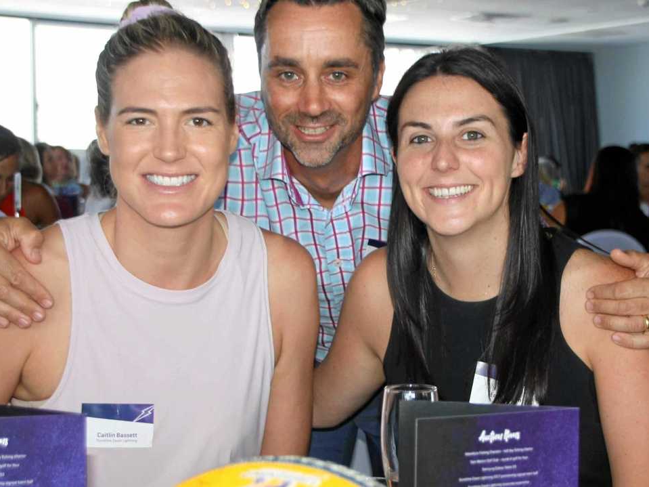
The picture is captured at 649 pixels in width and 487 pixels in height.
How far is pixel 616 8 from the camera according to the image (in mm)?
12160

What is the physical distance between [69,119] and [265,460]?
1253 cm

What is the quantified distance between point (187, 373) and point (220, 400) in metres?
0.08

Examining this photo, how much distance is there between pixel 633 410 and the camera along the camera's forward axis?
155 centimetres

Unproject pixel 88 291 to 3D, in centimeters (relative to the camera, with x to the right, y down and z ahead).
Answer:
(-44, 9, 159)

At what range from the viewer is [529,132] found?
1773 mm

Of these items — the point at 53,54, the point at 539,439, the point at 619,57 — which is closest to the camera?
the point at 539,439

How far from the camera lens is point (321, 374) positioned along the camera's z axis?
1.97 m

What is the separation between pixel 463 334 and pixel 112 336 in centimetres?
71

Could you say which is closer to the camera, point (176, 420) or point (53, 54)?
point (176, 420)

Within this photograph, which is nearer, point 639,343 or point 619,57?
point 639,343

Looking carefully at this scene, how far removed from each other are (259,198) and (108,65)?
905 mm

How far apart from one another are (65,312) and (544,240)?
0.97 metres

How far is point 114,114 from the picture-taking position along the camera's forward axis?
5.14ft

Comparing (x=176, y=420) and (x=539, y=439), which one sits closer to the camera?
(x=539, y=439)

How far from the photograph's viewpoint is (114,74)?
1584mm

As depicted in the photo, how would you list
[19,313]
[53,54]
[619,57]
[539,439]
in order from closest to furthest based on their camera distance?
[539,439] → [19,313] → [53,54] → [619,57]

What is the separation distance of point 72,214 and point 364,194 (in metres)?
5.58

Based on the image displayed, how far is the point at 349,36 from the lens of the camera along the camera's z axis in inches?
91.5

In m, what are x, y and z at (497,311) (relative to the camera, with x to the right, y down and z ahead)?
(0.35, 0.14, 1.73)

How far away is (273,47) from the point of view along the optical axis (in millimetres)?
2338

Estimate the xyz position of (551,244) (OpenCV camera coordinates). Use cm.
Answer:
(48, 0, 179)

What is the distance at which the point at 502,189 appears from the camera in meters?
1.74
